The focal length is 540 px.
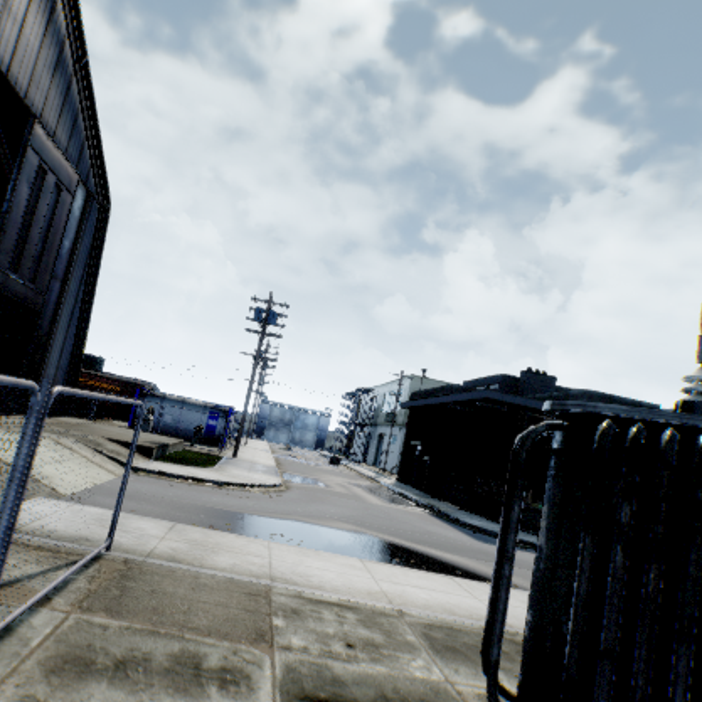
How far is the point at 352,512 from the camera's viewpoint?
19280mm

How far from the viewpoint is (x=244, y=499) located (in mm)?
16785

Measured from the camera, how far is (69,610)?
17.1ft

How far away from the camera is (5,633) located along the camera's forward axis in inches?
175

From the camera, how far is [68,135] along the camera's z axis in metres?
21.1

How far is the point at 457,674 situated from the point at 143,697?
3.49 m

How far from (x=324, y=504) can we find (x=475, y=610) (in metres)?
11.6

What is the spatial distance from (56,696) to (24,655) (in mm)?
676

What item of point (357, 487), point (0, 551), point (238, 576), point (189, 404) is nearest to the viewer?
point (0, 551)

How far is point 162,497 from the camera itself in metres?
13.8

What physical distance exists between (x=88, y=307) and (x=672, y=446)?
91.4ft

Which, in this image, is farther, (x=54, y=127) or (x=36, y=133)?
(x=54, y=127)

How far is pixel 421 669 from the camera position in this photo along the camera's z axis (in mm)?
5868

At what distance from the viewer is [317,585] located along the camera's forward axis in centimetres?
819

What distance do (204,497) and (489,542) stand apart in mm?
10120

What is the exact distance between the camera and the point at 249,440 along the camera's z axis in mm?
64576

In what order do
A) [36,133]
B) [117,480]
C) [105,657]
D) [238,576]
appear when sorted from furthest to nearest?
[36,133] → [117,480] → [238,576] → [105,657]

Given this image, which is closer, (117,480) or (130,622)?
(130,622)

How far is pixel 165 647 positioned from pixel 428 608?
15.1ft

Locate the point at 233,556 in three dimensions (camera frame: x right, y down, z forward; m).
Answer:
(-1.99, 3.41, 8.73)

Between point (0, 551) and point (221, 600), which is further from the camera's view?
point (221, 600)

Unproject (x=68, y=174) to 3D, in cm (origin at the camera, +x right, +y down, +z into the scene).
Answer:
(-1174, -725, 2144)

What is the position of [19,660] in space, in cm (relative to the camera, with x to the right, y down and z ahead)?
(-266, 248, 407)
